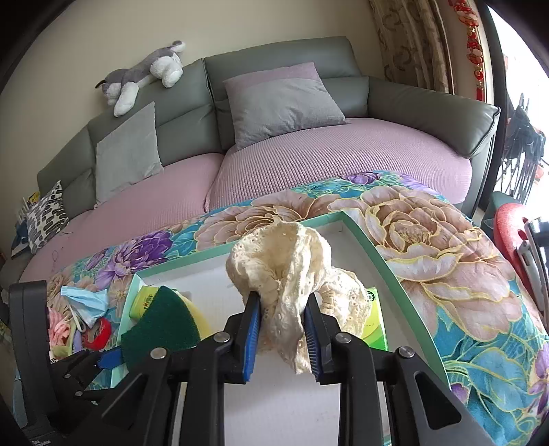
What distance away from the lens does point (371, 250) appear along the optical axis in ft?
0.65

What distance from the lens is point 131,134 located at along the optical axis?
674mm

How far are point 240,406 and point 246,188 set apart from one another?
39.6 cm

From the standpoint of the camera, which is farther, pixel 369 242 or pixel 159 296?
pixel 369 242

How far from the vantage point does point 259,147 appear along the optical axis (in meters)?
0.61

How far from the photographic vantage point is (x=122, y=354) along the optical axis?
14.5cm

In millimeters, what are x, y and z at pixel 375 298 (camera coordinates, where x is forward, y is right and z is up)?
(160, 82, -47)

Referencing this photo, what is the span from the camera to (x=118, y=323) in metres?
0.22

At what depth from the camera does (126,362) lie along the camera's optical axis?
135 mm

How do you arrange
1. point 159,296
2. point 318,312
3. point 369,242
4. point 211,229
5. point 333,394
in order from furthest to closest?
point 211,229, point 369,242, point 159,296, point 333,394, point 318,312

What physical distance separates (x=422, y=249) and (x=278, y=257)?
0.589 ft

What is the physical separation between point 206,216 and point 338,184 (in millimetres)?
244

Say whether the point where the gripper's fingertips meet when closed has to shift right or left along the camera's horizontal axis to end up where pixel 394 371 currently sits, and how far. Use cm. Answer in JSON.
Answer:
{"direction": "right", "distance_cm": 4.3}

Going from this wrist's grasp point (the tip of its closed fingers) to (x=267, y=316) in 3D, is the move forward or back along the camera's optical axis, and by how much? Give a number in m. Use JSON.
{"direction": "back", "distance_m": 0.022}

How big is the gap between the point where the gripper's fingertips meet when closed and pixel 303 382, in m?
0.08

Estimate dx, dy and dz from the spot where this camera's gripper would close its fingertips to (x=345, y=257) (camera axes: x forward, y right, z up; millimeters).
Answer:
(98, 74, 20)

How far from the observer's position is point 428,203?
252mm

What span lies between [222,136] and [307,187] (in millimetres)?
664

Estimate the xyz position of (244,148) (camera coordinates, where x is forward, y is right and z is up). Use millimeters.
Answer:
(659, -114, 317)

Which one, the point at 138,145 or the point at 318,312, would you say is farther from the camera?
the point at 138,145

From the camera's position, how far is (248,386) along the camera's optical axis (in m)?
0.15

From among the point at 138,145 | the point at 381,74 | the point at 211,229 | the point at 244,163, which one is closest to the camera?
the point at 211,229

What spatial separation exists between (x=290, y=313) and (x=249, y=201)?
0.31 meters

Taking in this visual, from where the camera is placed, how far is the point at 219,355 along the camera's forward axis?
71 millimetres

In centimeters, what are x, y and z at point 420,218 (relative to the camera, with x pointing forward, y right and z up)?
(23.5, 19.0, 3.3)

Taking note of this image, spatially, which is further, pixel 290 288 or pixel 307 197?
pixel 307 197

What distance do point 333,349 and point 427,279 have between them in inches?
6.30
